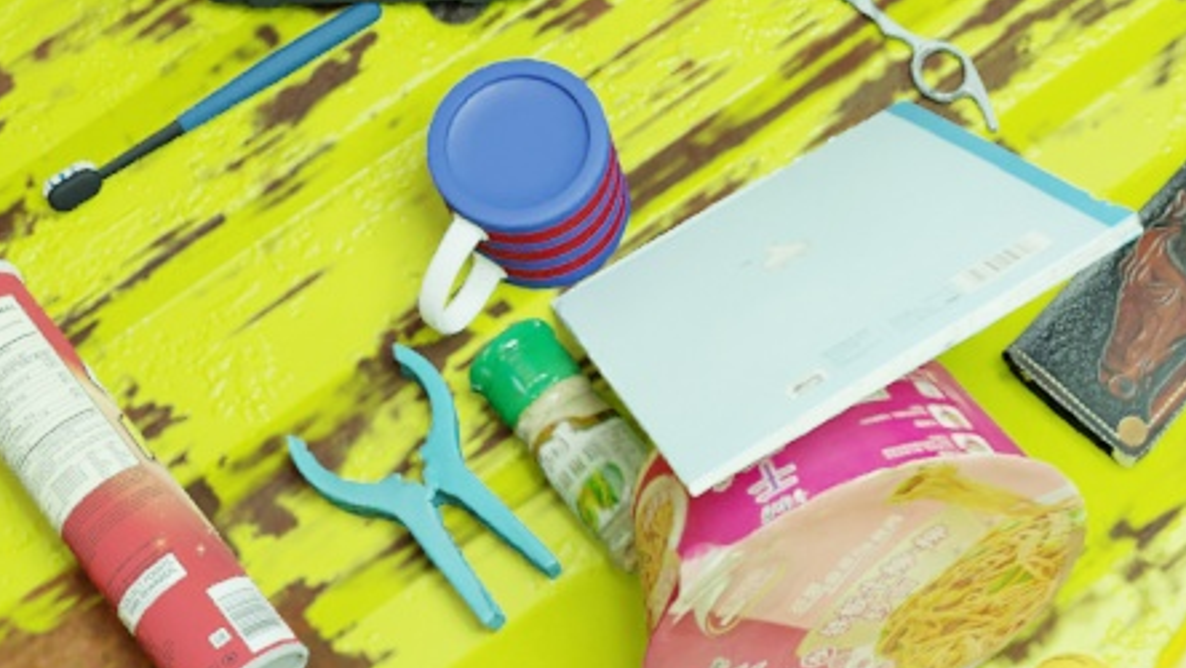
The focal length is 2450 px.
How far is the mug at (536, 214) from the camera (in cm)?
102.1
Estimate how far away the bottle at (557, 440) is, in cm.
100.3
